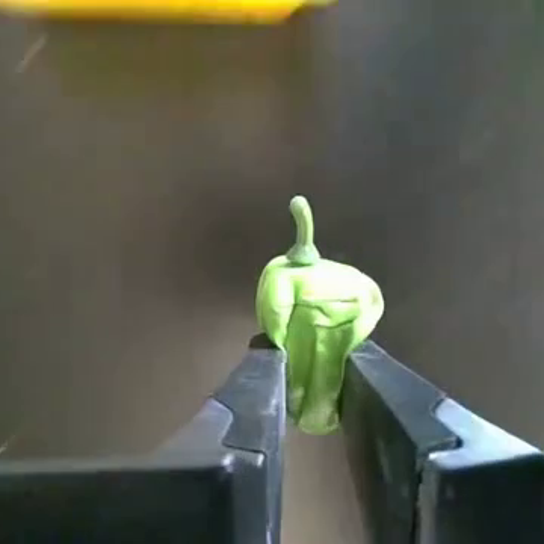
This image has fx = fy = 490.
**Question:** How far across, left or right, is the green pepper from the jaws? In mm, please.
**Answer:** 2 millimetres to the left

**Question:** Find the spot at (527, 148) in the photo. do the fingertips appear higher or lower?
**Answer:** lower

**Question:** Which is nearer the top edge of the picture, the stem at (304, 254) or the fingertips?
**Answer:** the stem at (304, 254)

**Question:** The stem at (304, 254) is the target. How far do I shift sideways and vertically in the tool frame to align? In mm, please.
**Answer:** 4 millimetres to the left and 22 millimetres up

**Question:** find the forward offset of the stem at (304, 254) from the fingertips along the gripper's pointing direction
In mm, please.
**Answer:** 6 millimetres

